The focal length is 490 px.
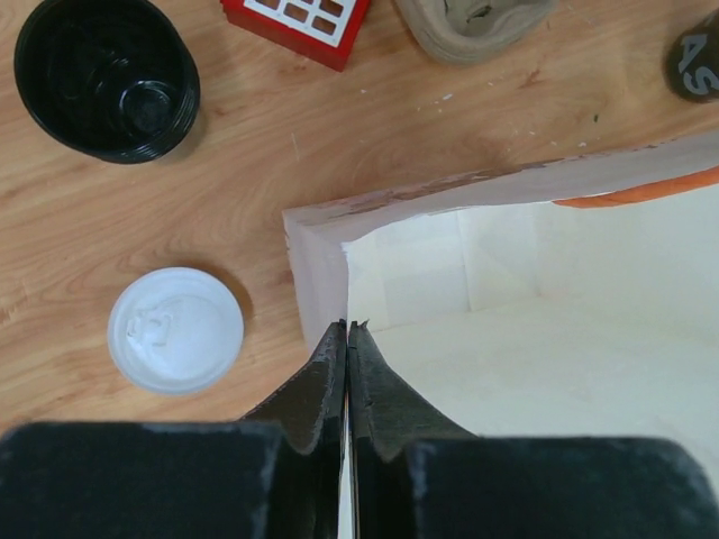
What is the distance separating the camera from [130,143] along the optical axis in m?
0.338

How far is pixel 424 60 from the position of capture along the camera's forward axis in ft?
1.306

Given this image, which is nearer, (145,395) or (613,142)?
(145,395)

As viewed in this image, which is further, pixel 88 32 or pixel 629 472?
pixel 88 32

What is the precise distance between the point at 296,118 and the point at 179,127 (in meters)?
0.129

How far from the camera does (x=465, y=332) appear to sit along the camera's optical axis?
36.0 centimetres

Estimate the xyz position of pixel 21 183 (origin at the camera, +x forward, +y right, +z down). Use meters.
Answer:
(0.367, -0.260, -0.066)

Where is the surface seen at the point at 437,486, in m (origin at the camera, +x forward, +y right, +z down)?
(0.032, 0.005, 0.014)

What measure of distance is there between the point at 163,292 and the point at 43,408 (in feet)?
0.480

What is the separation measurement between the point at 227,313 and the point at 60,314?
5.49 inches

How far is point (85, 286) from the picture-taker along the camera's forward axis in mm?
379

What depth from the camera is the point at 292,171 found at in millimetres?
392

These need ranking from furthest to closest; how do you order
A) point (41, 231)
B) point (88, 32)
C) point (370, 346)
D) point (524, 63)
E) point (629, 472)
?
point (524, 63) → point (41, 231) → point (88, 32) → point (370, 346) → point (629, 472)

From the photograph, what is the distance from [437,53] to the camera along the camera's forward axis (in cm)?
34.1

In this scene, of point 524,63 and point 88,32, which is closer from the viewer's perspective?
point 88,32

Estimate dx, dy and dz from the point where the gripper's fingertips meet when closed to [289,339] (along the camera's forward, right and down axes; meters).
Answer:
(0.253, -0.055, 0.039)

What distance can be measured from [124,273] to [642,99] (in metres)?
0.461

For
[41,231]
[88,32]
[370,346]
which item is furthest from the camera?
[41,231]

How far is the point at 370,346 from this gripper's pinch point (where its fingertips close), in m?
0.031

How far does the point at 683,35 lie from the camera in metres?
0.406

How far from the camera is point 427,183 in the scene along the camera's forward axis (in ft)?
1.333

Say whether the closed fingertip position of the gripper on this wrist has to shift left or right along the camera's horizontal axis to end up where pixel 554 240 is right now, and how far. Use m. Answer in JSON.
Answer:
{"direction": "right", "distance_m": 0.160}

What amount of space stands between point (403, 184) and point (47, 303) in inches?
11.82

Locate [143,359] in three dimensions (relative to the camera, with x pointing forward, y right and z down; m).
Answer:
(0.344, -0.155, 0.065)

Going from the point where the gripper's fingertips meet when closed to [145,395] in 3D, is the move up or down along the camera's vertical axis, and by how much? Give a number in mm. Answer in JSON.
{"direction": "down", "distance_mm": 84}

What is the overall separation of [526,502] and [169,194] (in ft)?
1.289

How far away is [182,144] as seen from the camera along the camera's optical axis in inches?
14.94
